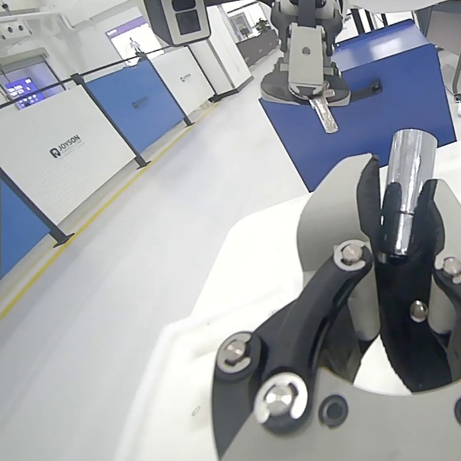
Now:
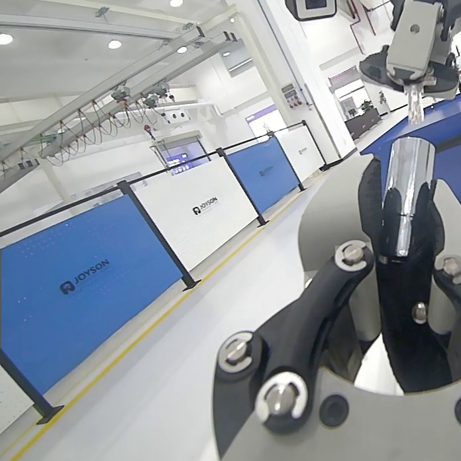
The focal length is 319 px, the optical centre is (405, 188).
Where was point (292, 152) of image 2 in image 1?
[172, 79]
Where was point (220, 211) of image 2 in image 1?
[86, 152]
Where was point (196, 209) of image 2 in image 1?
[54, 151]
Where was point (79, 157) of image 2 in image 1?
out of view
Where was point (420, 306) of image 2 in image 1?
moved
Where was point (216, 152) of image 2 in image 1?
[71, 79]
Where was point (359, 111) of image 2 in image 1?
[253, 31]
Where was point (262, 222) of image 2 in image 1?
[142, 164]
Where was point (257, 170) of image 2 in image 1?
[129, 101]
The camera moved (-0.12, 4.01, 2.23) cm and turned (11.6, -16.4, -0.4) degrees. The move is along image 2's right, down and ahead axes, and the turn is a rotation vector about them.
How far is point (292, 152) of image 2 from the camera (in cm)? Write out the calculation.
Match in image 1: (172, 79)
Lens distortion: too large to triangulate
Estimated depth ≈ 572.5 cm
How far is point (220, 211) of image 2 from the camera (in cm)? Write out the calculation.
Match in image 1: (86, 152)
Lens distortion: too large to triangulate
Estimated depth ≈ 383.2 cm
